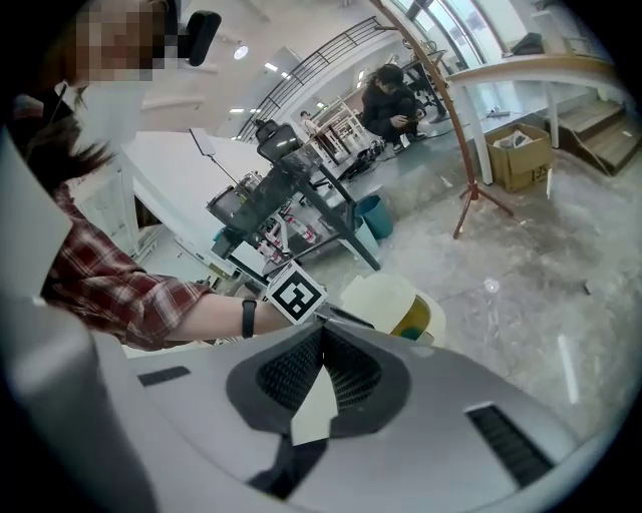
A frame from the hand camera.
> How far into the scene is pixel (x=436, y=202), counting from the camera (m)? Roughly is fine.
Approximately 1.00 m.
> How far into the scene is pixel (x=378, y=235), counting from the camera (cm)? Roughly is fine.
Its depth is about 116 cm.
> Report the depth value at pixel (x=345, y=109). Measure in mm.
It's about 4528 mm away.
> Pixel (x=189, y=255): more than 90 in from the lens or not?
Yes.
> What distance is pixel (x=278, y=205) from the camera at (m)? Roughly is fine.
It's about 0.73 m away.
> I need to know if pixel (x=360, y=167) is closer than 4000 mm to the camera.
Yes.
